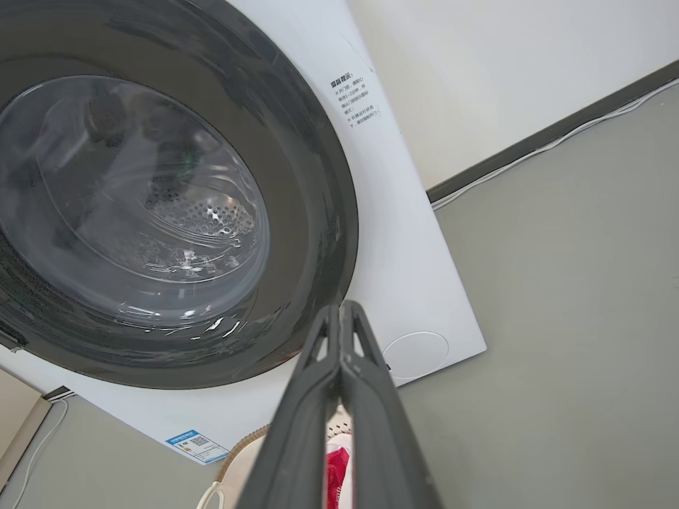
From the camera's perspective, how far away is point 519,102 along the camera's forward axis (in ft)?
2.427

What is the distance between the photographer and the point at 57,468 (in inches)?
37.71

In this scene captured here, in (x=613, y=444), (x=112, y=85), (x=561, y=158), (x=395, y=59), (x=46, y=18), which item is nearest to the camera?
(x=46, y=18)

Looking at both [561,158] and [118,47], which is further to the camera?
[561,158]

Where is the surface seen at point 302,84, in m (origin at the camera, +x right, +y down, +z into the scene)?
(-0.032, -0.147, 0.294)

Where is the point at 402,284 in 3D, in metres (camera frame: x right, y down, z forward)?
(0.084, 0.040, 0.454)

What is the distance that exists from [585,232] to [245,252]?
0.604 metres

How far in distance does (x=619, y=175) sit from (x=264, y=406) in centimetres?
80.5

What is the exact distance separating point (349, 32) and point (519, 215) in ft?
1.919

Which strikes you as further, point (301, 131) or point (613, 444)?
point (613, 444)

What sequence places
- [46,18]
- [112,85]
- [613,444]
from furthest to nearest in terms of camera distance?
1. [613,444]
2. [112,85]
3. [46,18]

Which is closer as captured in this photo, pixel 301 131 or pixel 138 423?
pixel 301 131

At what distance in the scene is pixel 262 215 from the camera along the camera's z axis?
1.261ft

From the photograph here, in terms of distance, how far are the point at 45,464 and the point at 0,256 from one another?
103.4 centimetres

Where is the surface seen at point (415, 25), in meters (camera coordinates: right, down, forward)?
(0.142, -0.427, 0.630)

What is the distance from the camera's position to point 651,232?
1.828ft

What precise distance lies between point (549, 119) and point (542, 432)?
0.662m

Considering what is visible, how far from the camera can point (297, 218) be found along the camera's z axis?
1.170 feet

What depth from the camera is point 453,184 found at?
2.720 feet

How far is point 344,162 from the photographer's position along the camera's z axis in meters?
0.329

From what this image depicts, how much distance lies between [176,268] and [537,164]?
823 mm

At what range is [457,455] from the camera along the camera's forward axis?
48.0 centimetres

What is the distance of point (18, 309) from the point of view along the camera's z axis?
408mm
